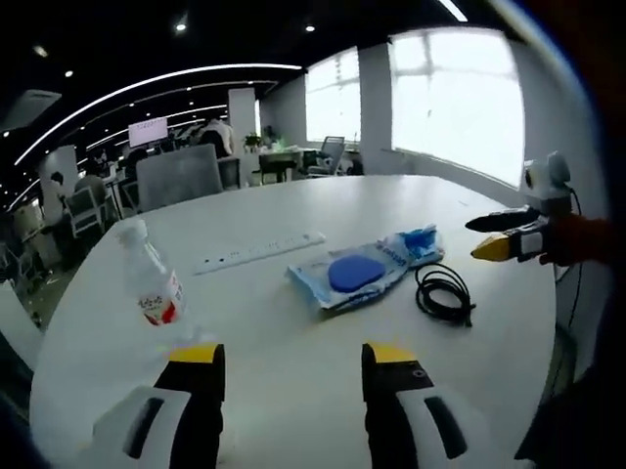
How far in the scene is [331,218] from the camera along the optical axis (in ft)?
1.798

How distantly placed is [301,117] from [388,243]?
4.629 metres

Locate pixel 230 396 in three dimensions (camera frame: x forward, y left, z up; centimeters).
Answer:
(18.4, 8.4, -16.8)

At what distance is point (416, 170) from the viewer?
6.897ft

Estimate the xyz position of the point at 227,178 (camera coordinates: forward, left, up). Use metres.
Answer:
(1.600, 0.639, 0.593)

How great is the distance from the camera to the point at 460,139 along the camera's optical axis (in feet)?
4.766

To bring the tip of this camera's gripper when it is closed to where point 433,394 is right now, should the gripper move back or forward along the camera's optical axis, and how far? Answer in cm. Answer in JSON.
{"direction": "back", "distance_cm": 7.2}

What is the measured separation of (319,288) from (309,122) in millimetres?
4460

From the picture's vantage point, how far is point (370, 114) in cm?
245.8

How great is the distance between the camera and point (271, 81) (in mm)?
4097

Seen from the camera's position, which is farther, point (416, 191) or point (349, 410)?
point (416, 191)

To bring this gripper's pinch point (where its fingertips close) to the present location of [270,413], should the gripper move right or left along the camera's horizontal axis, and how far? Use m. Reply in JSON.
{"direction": "left", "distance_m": 0.032}

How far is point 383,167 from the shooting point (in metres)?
2.572

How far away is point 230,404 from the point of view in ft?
0.576

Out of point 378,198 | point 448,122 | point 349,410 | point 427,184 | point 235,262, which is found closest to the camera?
point 349,410

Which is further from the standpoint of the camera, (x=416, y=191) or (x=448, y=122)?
(x=448, y=122)

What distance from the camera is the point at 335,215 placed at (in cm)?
56.5

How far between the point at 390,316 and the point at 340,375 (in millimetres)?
116

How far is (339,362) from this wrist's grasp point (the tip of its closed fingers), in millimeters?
136

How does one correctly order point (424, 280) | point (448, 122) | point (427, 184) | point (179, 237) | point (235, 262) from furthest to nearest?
1. point (448, 122)
2. point (427, 184)
3. point (179, 237)
4. point (235, 262)
5. point (424, 280)

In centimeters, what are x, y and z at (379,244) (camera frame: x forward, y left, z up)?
(40.9, -15.5, 0.9)

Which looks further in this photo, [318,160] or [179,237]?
[318,160]

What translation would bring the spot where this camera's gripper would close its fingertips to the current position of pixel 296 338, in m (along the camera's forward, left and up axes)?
(0.130, 0.006, -0.066)

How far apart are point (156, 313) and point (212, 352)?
0.154 metres

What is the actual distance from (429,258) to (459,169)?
6.497ft

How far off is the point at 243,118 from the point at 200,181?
4505 mm

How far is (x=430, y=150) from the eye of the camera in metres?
1.862
